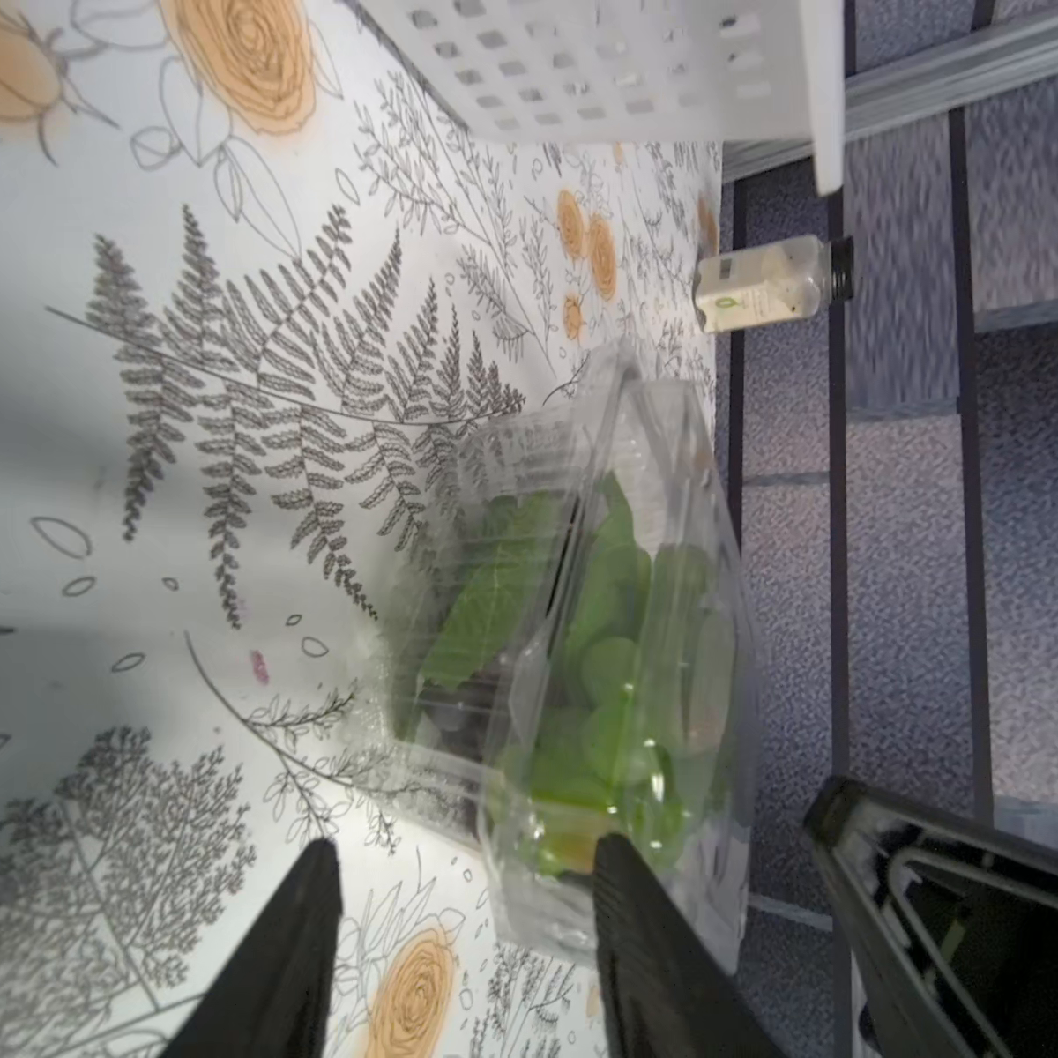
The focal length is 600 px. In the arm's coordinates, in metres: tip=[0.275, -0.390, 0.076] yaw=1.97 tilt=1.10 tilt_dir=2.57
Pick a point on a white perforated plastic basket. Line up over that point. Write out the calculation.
White perforated plastic basket: pixel (570, 71)
Going straight down, the gripper lands at: (235, 794)
Offset right in the picture ≈ 0.054 m
Offset up in the picture ≈ 0.162 m
Picture right, in the arm's axes = (cos(yaw), sin(yaw)) = (cos(1.97), sin(1.97)) = (-0.389, 0.921)
Picture up, in the arm's axes = (-sin(yaw), cos(yaw)) = (-0.921, -0.389)
Move = offset right × picture right + offset up × picture up = 0.054 × (-0.389, 0.921) + 0.162 × (-0.921, -0.389) = (-0.170, -0.013) m
Goal = tip + move = (0.275, -0.390) + (-0.170, -0.013) = (0.105, -0.403) m
Distance to move = √((-0.170)² + (-0.013)²) = 0.170 m
Lined up already (within 0.02 m)? 0.170 ≥ 0.02, so no
